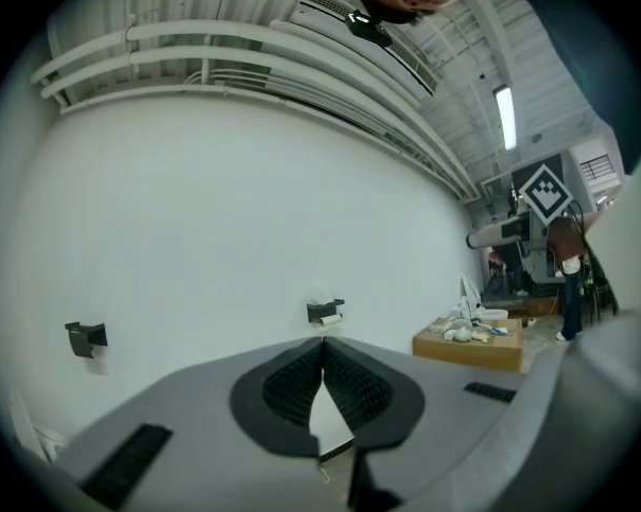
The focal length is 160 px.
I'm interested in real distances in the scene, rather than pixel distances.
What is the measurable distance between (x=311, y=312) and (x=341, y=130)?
1459mm

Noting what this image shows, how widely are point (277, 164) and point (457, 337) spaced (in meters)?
1.665

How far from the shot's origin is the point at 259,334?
63.0 centimetres

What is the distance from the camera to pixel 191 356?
47.5 cm

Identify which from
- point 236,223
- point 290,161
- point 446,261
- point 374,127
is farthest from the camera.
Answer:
point 446,261

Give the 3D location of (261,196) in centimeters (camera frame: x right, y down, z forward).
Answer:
(-29.7, -30.2, 75.9)

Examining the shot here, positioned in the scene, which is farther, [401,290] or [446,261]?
[446,261]

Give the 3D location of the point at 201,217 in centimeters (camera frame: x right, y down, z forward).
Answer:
(-52.5, -17.2, 60.4)

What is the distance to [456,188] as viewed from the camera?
2.241m

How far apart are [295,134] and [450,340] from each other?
6.052 ft

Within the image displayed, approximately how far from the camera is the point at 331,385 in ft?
0.296

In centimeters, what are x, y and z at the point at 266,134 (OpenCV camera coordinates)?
(-33.3, -76.9, 84.3)

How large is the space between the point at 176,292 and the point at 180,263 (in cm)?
11.8

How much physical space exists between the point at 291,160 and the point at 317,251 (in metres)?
0.583

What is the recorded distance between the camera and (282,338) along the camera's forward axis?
67.3 centimetres

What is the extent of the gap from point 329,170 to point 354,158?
0.349m

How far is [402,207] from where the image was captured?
137.8cm

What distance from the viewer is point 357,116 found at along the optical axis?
1.157m

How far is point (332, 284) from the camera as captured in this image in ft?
2.813

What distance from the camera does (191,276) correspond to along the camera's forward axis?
0.546 metres

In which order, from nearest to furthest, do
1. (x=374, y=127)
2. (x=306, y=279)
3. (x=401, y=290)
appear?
(x=306, y=279)
(x=401, y=290)
(x=374, y=127)

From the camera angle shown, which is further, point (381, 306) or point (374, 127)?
point (374, 127)

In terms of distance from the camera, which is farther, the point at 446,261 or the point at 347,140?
the point at 446,261
